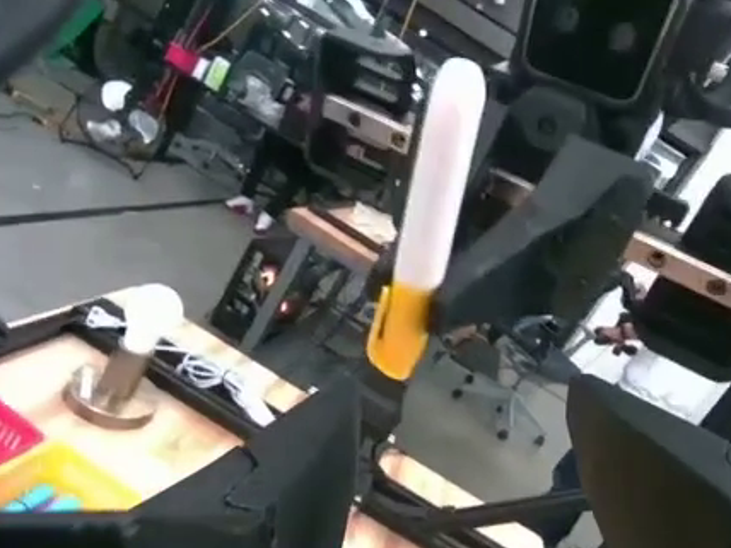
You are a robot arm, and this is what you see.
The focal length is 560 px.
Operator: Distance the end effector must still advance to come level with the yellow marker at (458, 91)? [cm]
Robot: 1.3
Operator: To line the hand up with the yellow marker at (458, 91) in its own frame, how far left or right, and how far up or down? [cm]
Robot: 0.3 left, 5.8 up
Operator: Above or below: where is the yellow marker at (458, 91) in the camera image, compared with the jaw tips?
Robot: above
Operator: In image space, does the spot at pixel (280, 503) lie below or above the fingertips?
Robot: below
